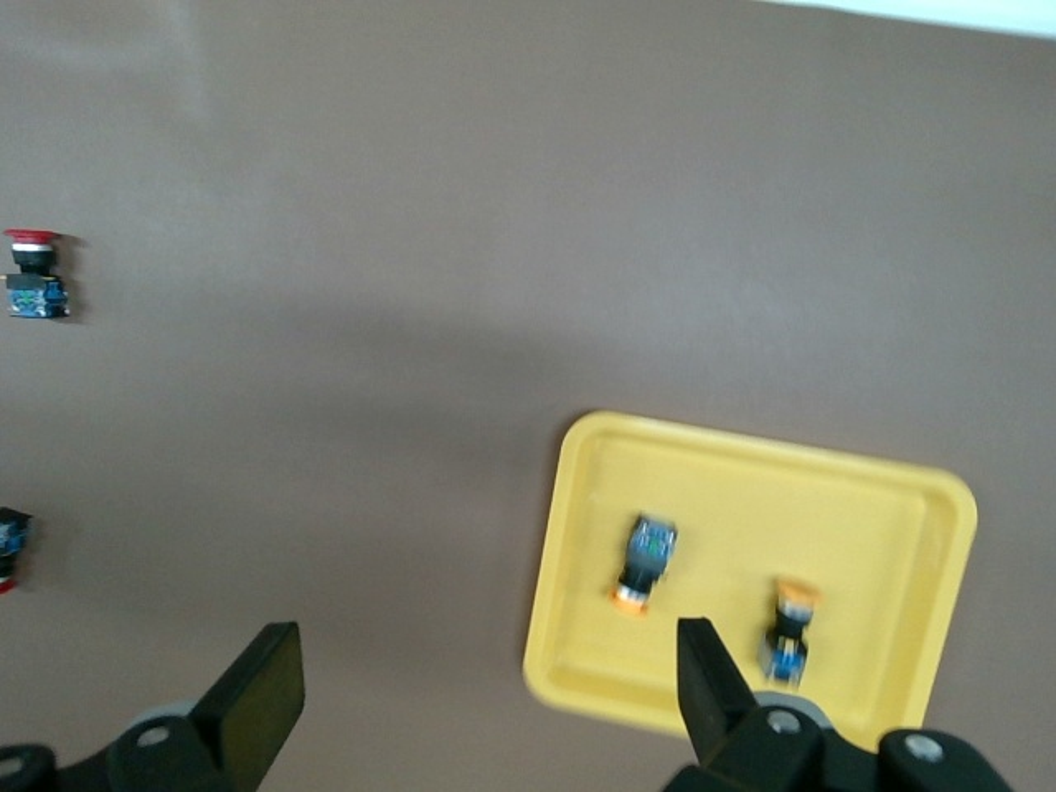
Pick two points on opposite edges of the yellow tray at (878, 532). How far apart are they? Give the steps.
Physical size ≈ 33.5 cm
Opposite edges: (544, 555), (947, 625)
Size in pixels = √((947 − 544)² + (625 − 555)²) = 409 px
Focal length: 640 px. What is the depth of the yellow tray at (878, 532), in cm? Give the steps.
Distance from the camera = focal length × physical size / size in pixels = 640 × 33.5 / 409 = 52.4 cm
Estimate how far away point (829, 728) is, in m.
0.106
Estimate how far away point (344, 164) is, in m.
0.547
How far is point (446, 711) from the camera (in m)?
0.598
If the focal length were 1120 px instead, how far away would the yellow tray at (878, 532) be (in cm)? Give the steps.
Distance from the camera = focal length × physical size / size in pixels = 1120 × 33.5 / 409 = 91.7 cm
